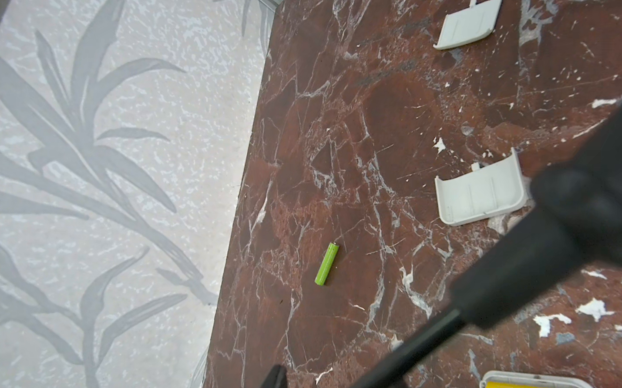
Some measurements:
Does the gap between the lens and point (301, 323) exceed 0.57 meters?
Answer: no
the depth at point (235, 124) (m)?
Answer: Looks like 0.609 meters.
Looking at this photo, would you say point (181, 327) is nearer to the camera than point (581, 84)?
Answer: no
